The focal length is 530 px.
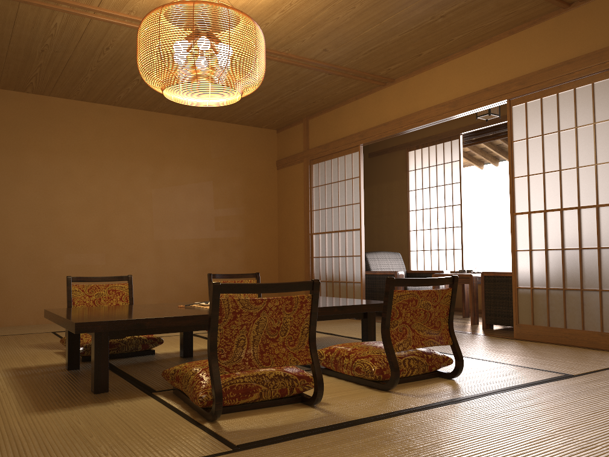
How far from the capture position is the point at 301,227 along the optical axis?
6926 mm

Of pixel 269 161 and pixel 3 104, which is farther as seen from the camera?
pixel 269 161

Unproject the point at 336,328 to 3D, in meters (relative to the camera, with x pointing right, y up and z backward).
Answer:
(0.30, -0.95, -5.09)

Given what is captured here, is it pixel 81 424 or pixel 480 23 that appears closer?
pixel 81 424

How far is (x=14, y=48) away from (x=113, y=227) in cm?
222

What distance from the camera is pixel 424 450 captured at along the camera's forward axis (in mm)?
1725

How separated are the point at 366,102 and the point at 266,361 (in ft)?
14.0

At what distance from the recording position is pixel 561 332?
394 cm

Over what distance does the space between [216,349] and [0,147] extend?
15.5 ft

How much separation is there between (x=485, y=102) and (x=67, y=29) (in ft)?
11.4

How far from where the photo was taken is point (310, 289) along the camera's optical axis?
227 cm

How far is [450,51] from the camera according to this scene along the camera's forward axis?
481cm

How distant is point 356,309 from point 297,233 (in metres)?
3.72

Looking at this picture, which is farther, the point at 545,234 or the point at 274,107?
the point at 274,107

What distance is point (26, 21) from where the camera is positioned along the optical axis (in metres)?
4.13

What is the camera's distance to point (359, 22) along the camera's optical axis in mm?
4208

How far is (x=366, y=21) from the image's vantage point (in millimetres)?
4198

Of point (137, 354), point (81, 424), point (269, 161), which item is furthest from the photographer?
point (269, 161)

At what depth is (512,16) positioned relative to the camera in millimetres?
4145

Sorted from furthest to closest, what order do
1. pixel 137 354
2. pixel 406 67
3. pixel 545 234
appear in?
pixel 406 67, pixel 545 234, pixel 137 354

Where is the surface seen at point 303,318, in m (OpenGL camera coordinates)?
(0.00, -0.38, -2.27)

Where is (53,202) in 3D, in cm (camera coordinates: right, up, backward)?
(-275, 28, -588)

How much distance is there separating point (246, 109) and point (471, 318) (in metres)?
3.54
